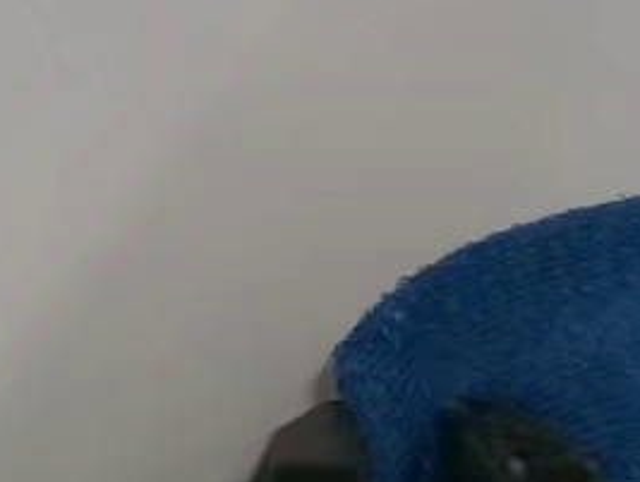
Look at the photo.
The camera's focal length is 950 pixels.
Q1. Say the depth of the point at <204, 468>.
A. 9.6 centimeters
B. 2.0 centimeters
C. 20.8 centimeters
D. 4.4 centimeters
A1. A. 9.6 centimeters

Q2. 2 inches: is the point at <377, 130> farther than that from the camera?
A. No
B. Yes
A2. B. Yes

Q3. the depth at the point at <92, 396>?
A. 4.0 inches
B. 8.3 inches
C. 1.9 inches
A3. A. 4.0 inches

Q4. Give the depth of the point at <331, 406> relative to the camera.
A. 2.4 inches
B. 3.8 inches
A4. B. 3.8 inches

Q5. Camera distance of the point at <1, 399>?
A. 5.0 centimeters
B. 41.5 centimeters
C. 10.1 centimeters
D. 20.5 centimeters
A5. C. 10.1 centimeters

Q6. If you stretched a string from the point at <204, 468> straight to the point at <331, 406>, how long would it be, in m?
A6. 0.014 meters

